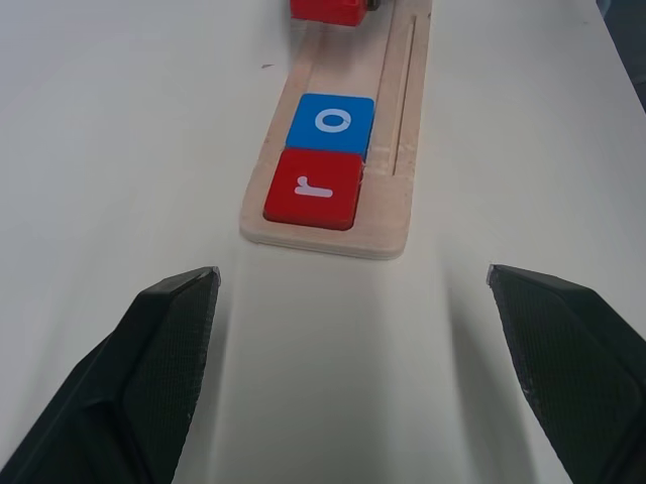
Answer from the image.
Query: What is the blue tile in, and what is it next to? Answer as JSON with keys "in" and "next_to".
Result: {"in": "wooden tray", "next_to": "red tile"}
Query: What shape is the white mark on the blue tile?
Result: An oval ring
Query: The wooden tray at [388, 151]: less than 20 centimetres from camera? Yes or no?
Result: Yes.
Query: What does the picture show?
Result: A light wooden tray holding red and blue tiles with white characters sits on a white table, with dark gripper fingers at the lower left and right.
